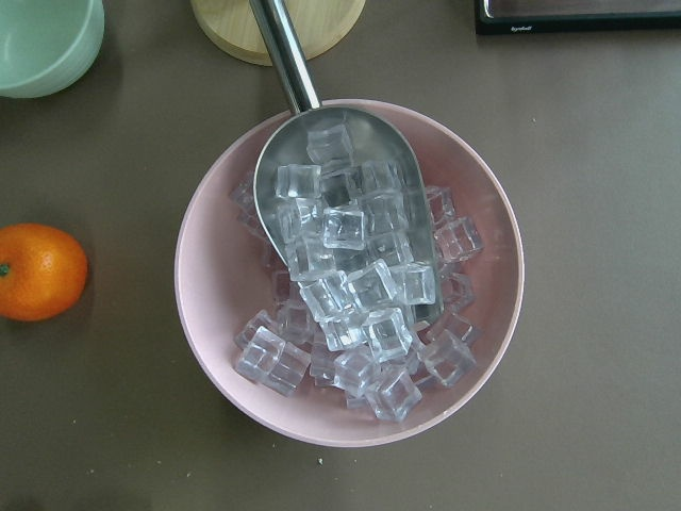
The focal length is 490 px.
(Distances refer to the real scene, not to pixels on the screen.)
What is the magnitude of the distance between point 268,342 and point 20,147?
11.22 inches

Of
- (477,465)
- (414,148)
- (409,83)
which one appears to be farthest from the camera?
(409,83)

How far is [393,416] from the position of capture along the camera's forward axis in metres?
0.283

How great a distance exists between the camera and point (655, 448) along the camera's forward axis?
34.3 cm

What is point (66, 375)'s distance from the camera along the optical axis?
37.9 centimetres

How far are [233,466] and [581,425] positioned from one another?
252 mm

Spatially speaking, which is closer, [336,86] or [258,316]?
[258,316]

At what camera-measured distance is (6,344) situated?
1.264 ft

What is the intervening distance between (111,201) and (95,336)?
10.8 cm

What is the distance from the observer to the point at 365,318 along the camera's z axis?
285 millimetres

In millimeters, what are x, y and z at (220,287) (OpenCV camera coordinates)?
(-80, 23, 325)

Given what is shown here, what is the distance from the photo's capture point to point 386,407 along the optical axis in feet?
0.934

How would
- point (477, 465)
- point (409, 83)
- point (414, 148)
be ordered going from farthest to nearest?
point (409, 83) → point (477, 465) → point (414, 148)

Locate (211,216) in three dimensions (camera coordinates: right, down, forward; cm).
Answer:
(-8.2, -2.3, 30.8)

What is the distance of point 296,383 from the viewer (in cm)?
30.7

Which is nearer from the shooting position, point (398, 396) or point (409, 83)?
point (398, 396)

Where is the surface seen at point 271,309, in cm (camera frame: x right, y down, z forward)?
(-5.0, 4.0, 35.5)

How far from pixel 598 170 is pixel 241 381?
30.2 cm

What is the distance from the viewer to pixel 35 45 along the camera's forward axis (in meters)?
0.407

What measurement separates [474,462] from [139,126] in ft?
1.207

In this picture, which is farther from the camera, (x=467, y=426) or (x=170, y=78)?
(x=170, y=78)

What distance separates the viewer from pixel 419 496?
1.145 feet

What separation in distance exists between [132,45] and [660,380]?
0.490 meters
